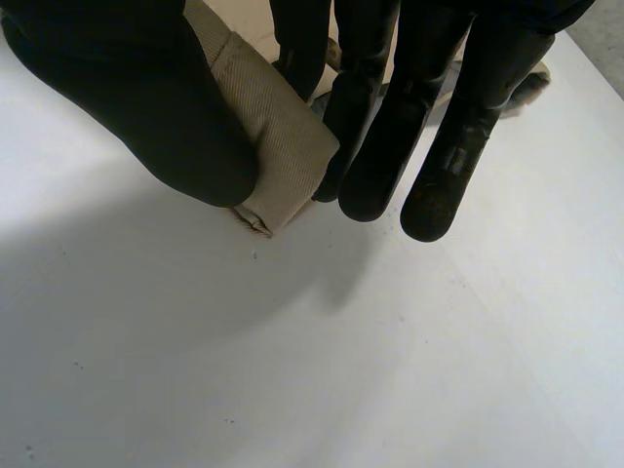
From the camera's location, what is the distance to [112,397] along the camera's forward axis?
0.358 ft

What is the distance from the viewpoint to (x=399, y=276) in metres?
0.18

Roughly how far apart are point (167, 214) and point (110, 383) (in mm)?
58

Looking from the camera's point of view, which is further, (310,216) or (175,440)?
(310,216)

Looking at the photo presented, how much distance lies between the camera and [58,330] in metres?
0.11

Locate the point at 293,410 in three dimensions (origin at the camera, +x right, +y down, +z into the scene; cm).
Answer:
(-0.5, 6.2, 13.1)

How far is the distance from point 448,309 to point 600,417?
118 millimetres

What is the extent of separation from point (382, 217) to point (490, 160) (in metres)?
0.13

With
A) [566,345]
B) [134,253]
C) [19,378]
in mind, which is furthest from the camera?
[566,345]

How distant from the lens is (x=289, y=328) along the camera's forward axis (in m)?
0.14

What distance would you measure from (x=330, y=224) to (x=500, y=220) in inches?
5.32

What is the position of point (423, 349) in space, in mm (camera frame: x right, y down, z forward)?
(51, 53, 171)

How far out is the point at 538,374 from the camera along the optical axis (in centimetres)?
20.3

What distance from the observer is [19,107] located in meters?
0.13

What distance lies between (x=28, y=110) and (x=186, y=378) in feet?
0.35

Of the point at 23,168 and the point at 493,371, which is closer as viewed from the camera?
the point at 23,168

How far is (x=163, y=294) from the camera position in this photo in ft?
0.42

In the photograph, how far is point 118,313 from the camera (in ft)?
0.39

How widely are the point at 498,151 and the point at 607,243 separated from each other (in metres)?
0.13

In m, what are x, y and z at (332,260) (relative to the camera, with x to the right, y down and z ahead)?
(0.011, 0.013, 0.168)

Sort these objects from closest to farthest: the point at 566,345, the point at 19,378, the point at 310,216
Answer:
1. the point at 19,378
2. the point at 310,216
3. the point at 566,345

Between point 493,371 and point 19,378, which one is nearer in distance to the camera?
point 19,378

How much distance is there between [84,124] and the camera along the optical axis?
0.14m
